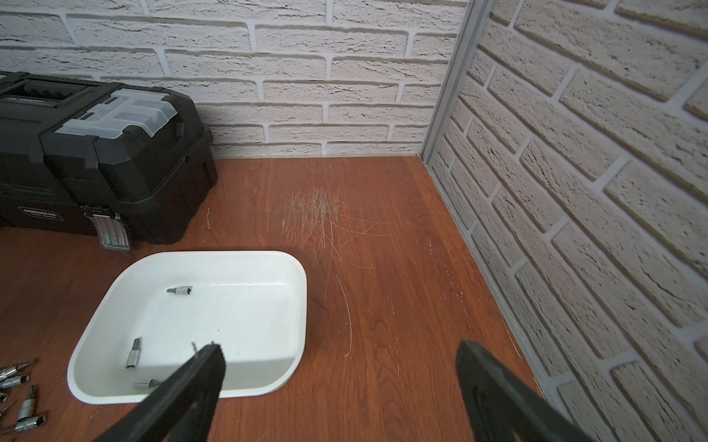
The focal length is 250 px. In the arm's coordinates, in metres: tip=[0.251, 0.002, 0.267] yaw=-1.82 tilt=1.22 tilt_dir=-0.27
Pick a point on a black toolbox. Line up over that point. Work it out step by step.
Black toolbox: at (107, 161)
Going straight down, the gripper lands at: (326, 432)
Gap right in the picture ≈ -0.291 m
Gap up in the picture ≈ 0.229 m
Picture right, in the arm's axes = (cos(yaw), sin(yaw)) = (cos(-1.82), sin(-1.82)) = (-0.247, -0.969)
Picture up, in the arm's axes = (-sin(yaw), cos(yaw)) = (0.969, -0.247)
Move = gap right × picture right + gap up × picture up = -0.291 × (-0.247, -0.969) + 0.229 × (0.969, -0.247) = (0.294, 0.225) m
Goal = tip + move = (0.251, 0.002) + (0.294, 0.225) = (0.545, 0.227) m
Length of the move = √(0.294² + 0.225²) = 0.370 m
Lined up before the move (within 0.02 m)? 0.370 ≥ 0.02, so no
